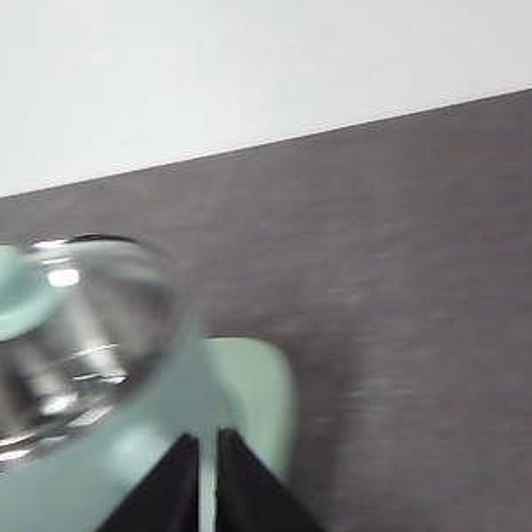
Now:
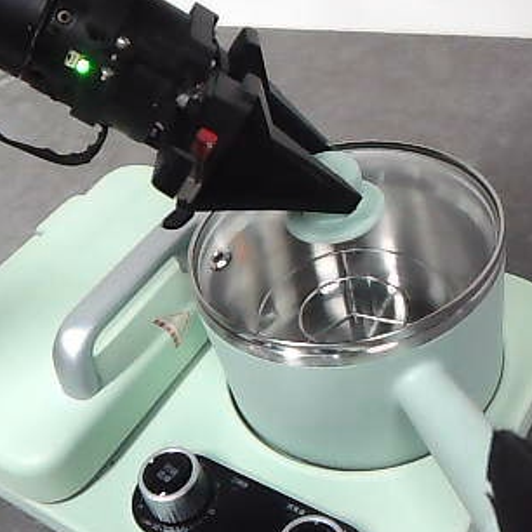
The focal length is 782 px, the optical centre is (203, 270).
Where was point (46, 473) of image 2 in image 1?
out of view
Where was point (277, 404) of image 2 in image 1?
[7, 525]
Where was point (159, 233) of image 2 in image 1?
out of view
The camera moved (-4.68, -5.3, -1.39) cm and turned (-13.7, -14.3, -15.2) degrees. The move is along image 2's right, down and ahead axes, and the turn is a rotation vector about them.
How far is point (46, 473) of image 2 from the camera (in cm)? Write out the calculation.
Match in image 1: out of view, so can't triangulate
Depth ~ 41.4 cm
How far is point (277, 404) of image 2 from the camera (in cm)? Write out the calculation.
Match in image 1: (7, 525)
Lens distortion: small
With the camera's turn undone = (7, 525) rotated by (13.7, 14.3, 15.2) degrees = (177, 295)
Shift in y = 295 - 404 = -109 px
Pixels from centre = 295 - 270 = 25 px
Depth = (focal length * move down - pixels from centre * move ahead) / shift = (782 * (-5.3) - 25 * (-1.39)) / (-109) = (-4144.6 - (-34.75)) / (-109) = -4109.85 / (-109) = 37.7 cm
